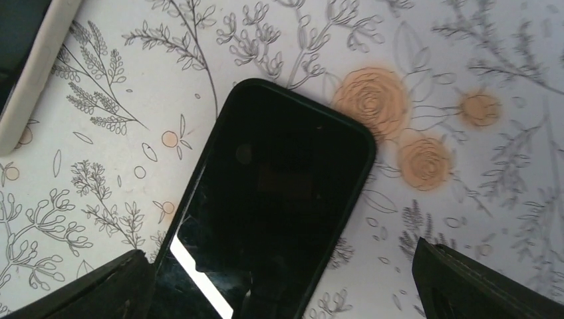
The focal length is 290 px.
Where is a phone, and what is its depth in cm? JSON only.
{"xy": [284, 164], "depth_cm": 13.5}
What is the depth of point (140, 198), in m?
0.145
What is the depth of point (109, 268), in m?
0.077
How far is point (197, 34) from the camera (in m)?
0.141
